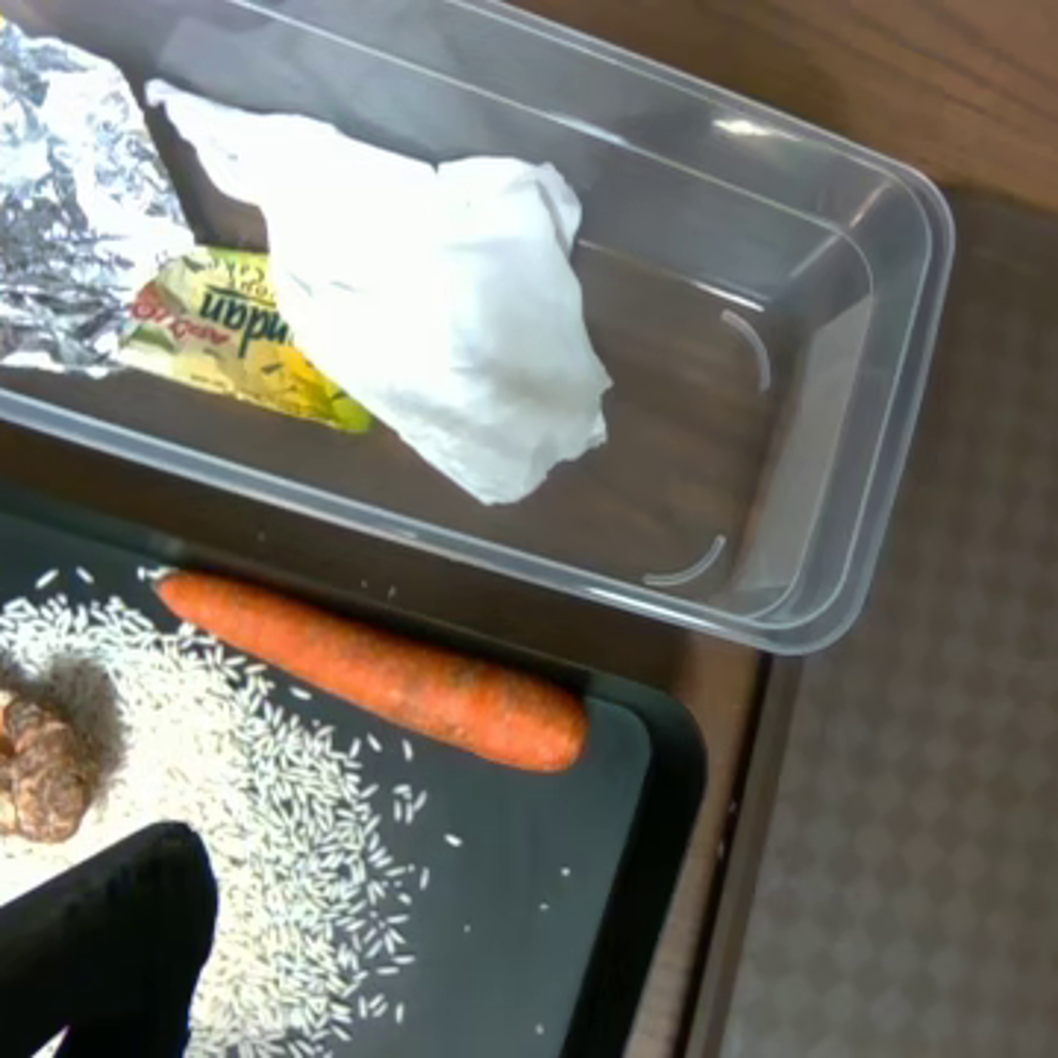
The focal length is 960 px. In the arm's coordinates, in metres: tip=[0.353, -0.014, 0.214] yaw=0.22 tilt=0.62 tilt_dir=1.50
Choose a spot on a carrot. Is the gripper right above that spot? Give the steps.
Carrot: at (462, 700)
Where the gripper would land: (533, 726)
Gap right in the picture ≈ -0.022 m
Gap up in the picture ≈ 0.008 m
Picture right, in the arm's axes = (cos(yaw), sin(yaw)) = (cos(0.22), sin(0.22)) = (0.976, 0.218)
Picture up, in the arm's axes = (-sin(yaw), cos(yaw)) = (-0.218, 0.976)
Move = gap right × picture right + gap up × picture up = -0.022 × (0.976, 0.218) + 0.008 × (-0.218, 0.976) = (-0.023, 0.003) m
Goal = tip + move = (0.353, -0.014) + (-0.023, 0.003) = (0.330, -0.011) m
Length of the move = √((-0.023)² + 0.003²) = 0.023 m
Lined up (within 0.02 m)? 0.023 ≥ 0.02, so no
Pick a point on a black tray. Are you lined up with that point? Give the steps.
Black tray: at (539, 921)
Where the gripper would land: (533, 726)
Gap right in the picture ≈ 0.004 m
Gap up in the picture ≈ -0.062 m
Picture right, in the arm's axes = (cos(yaw), sin(yaw)) = (cos(0.22), sin(0.22)) = (0.976, 0.218)
Picture up, in the arm's axes = (-sin(yaw), cos(yaw)) = (-0.218, 0.976)
Move = gap right × picture right + gap up × picture up = 0.004 × (0.976, 0.218) + (-0.062) × (-0.218, 0.976) = (0.017, -0.060) m
Goal = tip + move = (0.353, -0.014) + (0.017, -0.060) = (0.370, -0.074) m
Length of the move = √(0.017² + (-0.060)²) = 0.062 m
Lined up (within 0.02 m)? 0.062 ≥ 0.02, so no
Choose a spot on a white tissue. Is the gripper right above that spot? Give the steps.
White tissue: at (430, 295)
Where the gripper would land: (533, 726)
Gap right in the picture ≈ -0.036 m
Gap up in the picture ≈ 0.130 m
Picture right, in the arm's axes = (cos(yaw), sin(yaw)) = (cos(0.22), sin(0.22)) = (0.976, 0.218)
Picture up, in the arm's axes = (-sin(yaw), cos(yaw)) = (-0.218, 0.976)
Move = gap right × picture right + gap up × picture up = -0.036 × (0.976, 0.218) + 0.130 × (-0.218, 0.976) = (-0.063, 0.119) m
Goal = tip + move = (0.353, -0.014) + (-0.063, 0.119) = (0.290, 0.105) m
Length of the move = √((-0.063)² + 0.119²) = 0.135 m
Lined up (within 0.02 m)? 0.135 ≥ 0.02, so no
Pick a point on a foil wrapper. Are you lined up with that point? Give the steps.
Foil wrapper: at (63, 230)
Where the gripper would land: (533, 726)
Gap right in the picture ≈ -0.144 m
Gap up in the picture ≈ 0.146 m
Picture right, in the arm's axes = (cos(yaw), sin(yaw)) = (cos(0.22), sin(0.22)) = (0.976, 0.218)
Picture up, in the arm's axes = (-sin(yaw), cos(yaw)) = (-0.218, 0.976)
Move = gap right × picture right + gap up × picture up = -0.144 × (0.976, 0.218) + 0.146 × (-0.218, 0.976) = (-0.172, 0.111) m
Goal = tip + move = (0.353, -0.014) + (-0.172, 0.111) = (0.181, 0.097) m
Length of the move = √((-0.172)² + 0.111²) = 0.205 m
Lined up (within 0.02 m)? 0.205 ≥ 0.02, so no
